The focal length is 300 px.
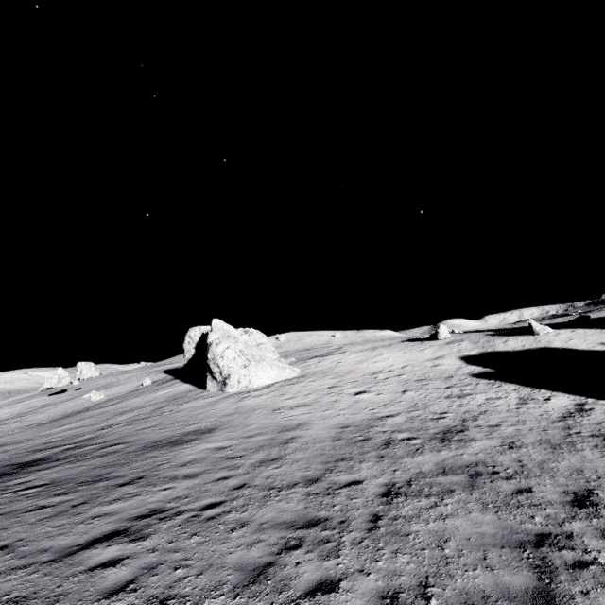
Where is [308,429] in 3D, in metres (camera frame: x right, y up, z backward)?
(0.29, -6.06, -14.41)

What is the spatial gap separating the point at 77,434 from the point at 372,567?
24334 millimetres

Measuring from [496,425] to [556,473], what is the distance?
5.02 metres

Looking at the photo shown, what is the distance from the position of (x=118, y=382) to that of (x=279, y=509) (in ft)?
198

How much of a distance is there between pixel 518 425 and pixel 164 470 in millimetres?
14373

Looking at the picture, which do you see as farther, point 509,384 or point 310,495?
point 509,384

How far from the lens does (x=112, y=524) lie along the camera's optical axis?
7.24 meters

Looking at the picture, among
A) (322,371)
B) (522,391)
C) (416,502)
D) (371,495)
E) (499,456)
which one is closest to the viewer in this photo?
(416,502)

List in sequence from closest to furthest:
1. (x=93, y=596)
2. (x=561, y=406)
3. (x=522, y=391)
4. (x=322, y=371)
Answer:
1. (x=93, y=596)
2. (x=561, y=406)
3. (x=522, y=391)
4. (x=322, y=371)

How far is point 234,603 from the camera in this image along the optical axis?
4.40 metres

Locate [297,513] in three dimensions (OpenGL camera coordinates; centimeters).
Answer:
(-12, -489, -700)

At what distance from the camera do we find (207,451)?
12.5 m

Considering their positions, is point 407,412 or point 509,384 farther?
point 509,384

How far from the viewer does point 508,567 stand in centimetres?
477

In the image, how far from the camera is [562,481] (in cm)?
784

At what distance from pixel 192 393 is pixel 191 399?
302cm

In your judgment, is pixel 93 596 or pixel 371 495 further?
pixel 371 495

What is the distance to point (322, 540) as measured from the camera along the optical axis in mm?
5871

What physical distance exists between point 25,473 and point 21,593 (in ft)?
35.7

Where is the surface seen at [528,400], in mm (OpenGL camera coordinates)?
(12606, -5448, -16844)

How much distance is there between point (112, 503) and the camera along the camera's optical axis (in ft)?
27.7

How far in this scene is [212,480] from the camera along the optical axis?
31.1ft

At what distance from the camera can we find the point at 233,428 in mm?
15820
